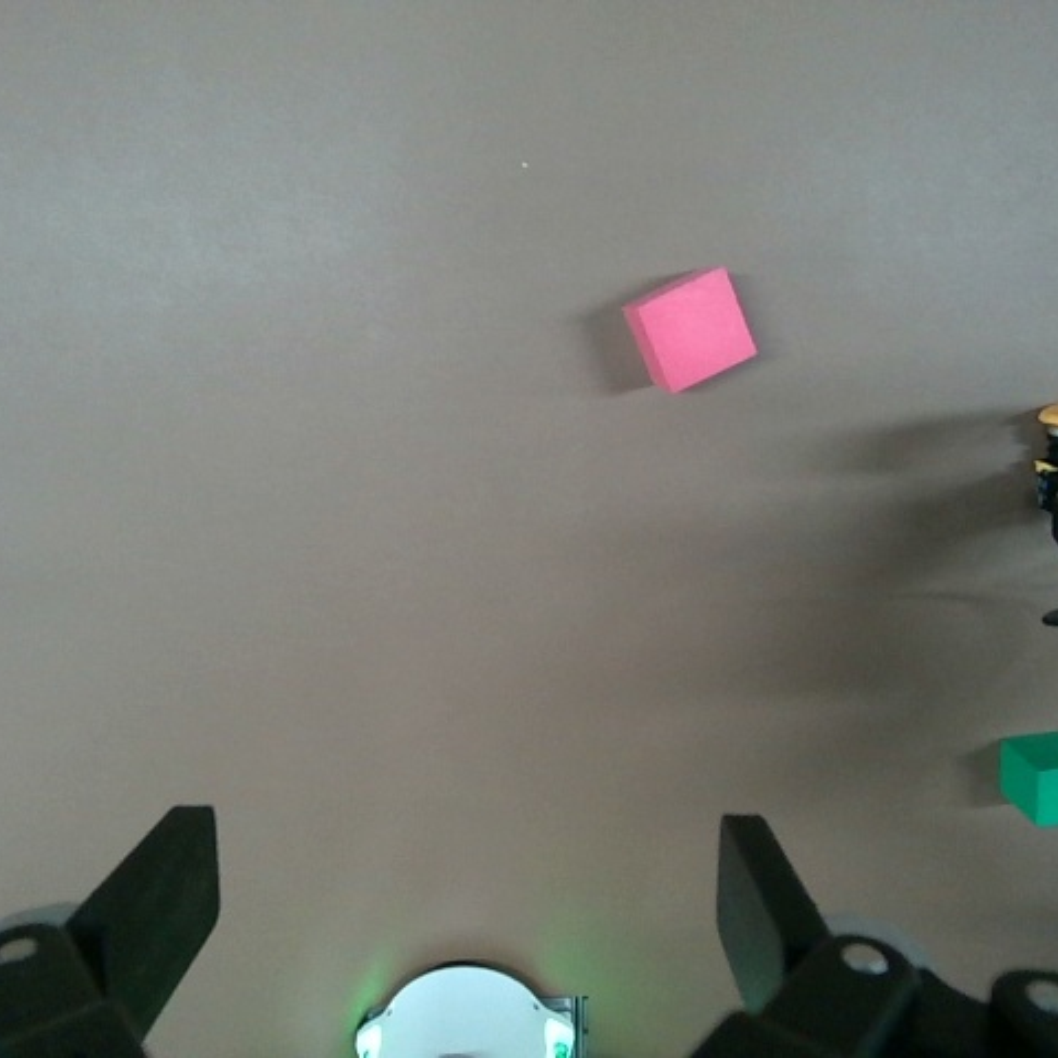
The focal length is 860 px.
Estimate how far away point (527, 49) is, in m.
0.54
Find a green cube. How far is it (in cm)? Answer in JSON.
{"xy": [1052, 781], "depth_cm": 63.8}
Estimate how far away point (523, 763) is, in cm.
68.0
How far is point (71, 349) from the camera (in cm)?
58.4
